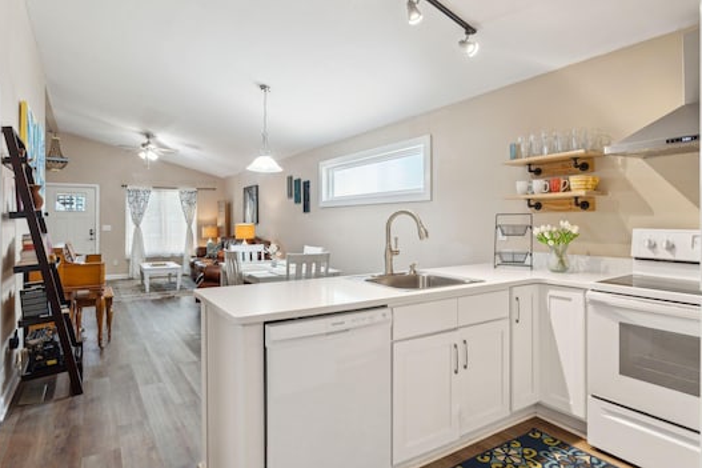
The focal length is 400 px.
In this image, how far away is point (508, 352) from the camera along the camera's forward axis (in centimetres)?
239

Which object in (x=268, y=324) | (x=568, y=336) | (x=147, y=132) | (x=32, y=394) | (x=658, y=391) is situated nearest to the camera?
(x=268, y=324)

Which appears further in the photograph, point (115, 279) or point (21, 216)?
point (115, 279)

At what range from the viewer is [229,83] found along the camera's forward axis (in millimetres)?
4100

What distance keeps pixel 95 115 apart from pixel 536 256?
6.81 metres

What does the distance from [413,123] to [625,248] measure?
7.31 ft

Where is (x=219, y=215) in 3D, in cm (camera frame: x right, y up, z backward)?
(-322, 47, -950)

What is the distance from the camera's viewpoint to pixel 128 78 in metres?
4.52

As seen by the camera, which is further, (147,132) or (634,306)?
(147,132)

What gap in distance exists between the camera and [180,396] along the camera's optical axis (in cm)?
280

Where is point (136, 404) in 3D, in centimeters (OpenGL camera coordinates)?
(-146, -115, -267)

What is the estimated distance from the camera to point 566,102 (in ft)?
9.38

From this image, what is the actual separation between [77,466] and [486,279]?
2.42 m

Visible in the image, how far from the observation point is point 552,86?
2938 millimetres

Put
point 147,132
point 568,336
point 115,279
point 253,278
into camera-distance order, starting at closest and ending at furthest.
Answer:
point 568,336 → point 253,278 → point 147,132 → point 115,279

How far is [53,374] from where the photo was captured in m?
2.81

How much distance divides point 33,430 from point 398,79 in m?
3.57

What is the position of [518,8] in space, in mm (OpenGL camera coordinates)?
(983, 1328, -2328)

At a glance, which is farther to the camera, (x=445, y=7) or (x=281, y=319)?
(x=445, y=7)

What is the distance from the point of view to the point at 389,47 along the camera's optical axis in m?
2.95

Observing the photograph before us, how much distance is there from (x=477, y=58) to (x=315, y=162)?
3268 mm

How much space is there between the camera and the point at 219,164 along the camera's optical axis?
814 centimetres

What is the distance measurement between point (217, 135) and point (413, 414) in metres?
5.38
